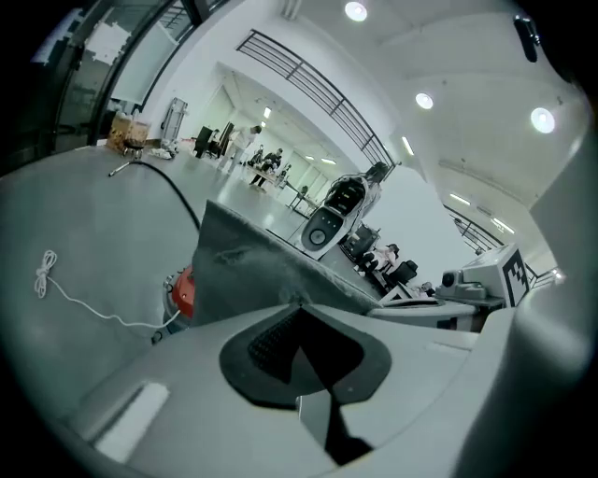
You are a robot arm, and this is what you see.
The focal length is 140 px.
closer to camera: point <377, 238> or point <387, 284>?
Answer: Point <387, 284>
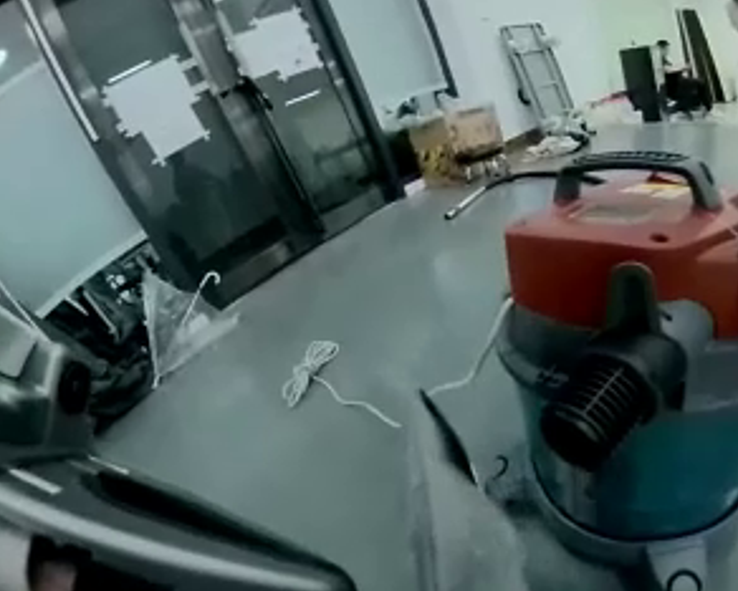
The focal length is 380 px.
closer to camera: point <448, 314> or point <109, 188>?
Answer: Point <448, 314>
